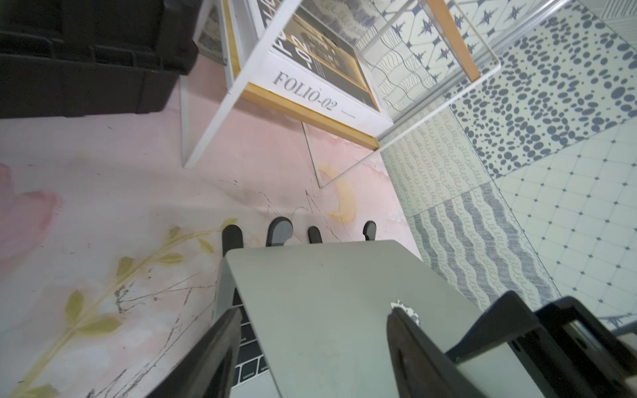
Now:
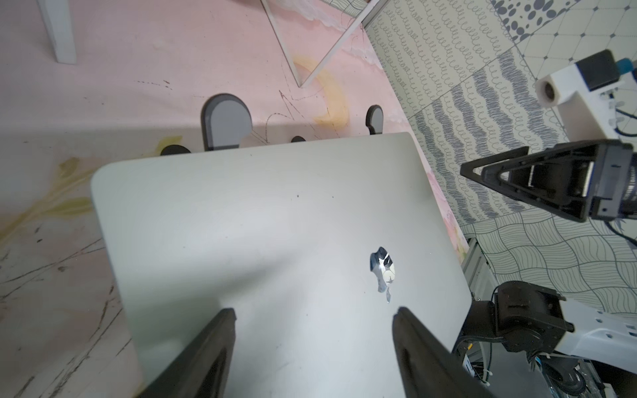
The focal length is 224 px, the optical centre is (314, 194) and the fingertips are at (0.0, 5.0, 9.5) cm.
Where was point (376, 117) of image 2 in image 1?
[370, 229]
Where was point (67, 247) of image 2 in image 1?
[161, 285]
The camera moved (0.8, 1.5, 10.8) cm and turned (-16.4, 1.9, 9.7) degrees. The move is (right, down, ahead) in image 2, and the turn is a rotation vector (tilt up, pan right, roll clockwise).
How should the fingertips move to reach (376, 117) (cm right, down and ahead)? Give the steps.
Match in image 1: (370, 229)
Lens distortion: small, but non-square pixels can throw off triangulation
Estimated depth ≈ 24.5 cm
Right of the camera ≈ 6.8 cm
Down from the camera ≈ -7.9 cm
From the fingertips = (right, down, depth) − fingertips = (6.8, -7.9, 24.5) − (0.0, 5.0, 9.5) = (6.8, -12.9, 15.0) cm
Would the fingertips close on that exact spot? no
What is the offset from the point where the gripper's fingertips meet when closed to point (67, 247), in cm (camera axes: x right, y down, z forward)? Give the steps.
Match in image 1: (161, 285)
Lens distortion: small
With the camera's turn undone = (161, 285) rotated by (16.4, -1.9, -9.7) degrees = (175, 241)
Parallax in x = 175 − 67 = 108 px
Pixels from centre = 175 − 314 = -139 px
Depth = (focal length × move right − pixels from centre × move ahead) ÷ parallax = (224 × 0.8 − (-139) × 10.8) ÷ 108 = (179.2 − (-1501.2)) ÷ 108 = 1680.4 ÷ 108 = 15.6 cm
Right of the camera ≈ -17.3 cm
Down from the camera ≈ 3.5 cm
From the fingertips = (right, down, depth) − fingertips = (-17.3, 3.5, 15.6) − (0.0, 5.0, 9.5) = (-17.3, -1.5, 6.1) cm
Would the fingertips close on that exact spot? no
